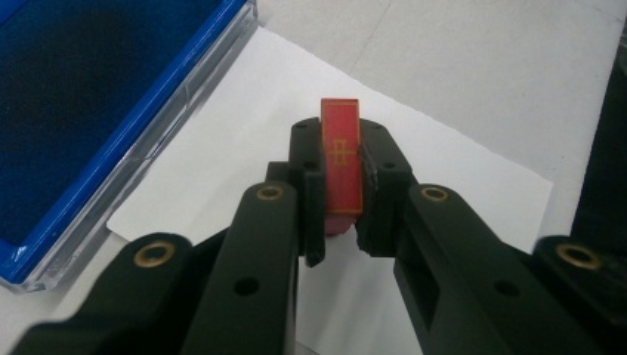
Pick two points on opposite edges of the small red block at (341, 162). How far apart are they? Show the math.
Actual size ~ 4.3 cm
Edge pixels: (339, 99), (344, 230)
Apparent size = sqrt((344 - 339)**2 + (230 - 99)**2) = 131 px
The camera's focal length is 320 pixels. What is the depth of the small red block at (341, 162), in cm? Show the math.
Distance from the camera = focal length * actual size / apparent size = 320 * 4.3 / 131 = 10.5 cm
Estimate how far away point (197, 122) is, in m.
0.13
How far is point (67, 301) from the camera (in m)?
0.11
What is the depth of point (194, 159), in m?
0.13
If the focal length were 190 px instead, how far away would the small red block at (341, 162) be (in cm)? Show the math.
Distance from the camera = focal length * actual size / apparent size = 190 * 4.3 / 131 = 6.2 cm
